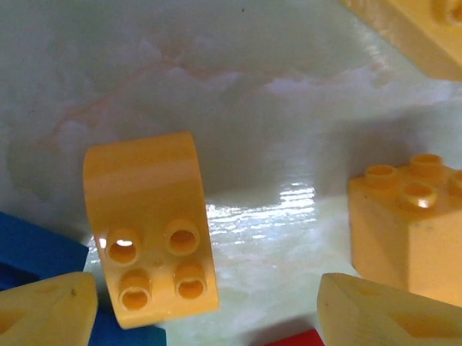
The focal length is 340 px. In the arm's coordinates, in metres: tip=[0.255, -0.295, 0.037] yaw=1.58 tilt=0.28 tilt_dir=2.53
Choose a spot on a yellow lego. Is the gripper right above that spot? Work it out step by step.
Yellow lego: at (144, 195)
Where the gripper would land: (205, 266)
Gap right in the picture ≈ -0.016 m
Gap up in the picture ≈ 0.021 m
Picture right, in the arm's axes = (cos(yaw), sin(yaw)) = (cos(1.58), sin(1.58)) = (-0.009, 1.000)
Picture up, in the arm's axes = (-sin(yaw), cos(yaw)) = (-1.000, -0.009)
Move = gap right · picture right + gap up · picture up = -0.016 · (-0.009, 1.000) + 0.021 · (-1.000, -0.009) = (-0.021, -0.016) m
Target = tip + move = (0.255, -0.295) + (-0.021, -0.016) = (0.234, -0.311) m
Distance to move = √((-0.021)² + (-0.016)²) = 0.026 m
Lined up (within 0.02 m)? 0.026 ≥ 0.02, so no
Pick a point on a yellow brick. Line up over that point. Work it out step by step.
Yellow brick: at (412, 212)
Where the gripper would land: (205, 266)
Gap right in the picture ≈ 0.057 m
Gap up in the picture ≈ 0.016 m
Picture right, in the arm's axes = (cos(yaw), sin(yaw)) = (cos(1.58), sin(1.58)) = (-0.009, 1.000)
Picture up, in the arm's axes = (-sin(yaw), cos(yaw)) = (-1.000, -0.009)
Move = gap right · picture right + gap up · picture up = 0.057 · (-0.009, 1.000) + 0.016 · (-1.000, -0.009) = (-0.017, 0.057) m
Target = tip + move = (0.255, -0.295) + (-0.017, 0.057) = (0.238, -0.238) m
Distance to move = √((-0.017)² + 0.057²) = 0.059 m
Lined up before moving (within 0.02 m)? 0.059 ≥ 0.02, so no
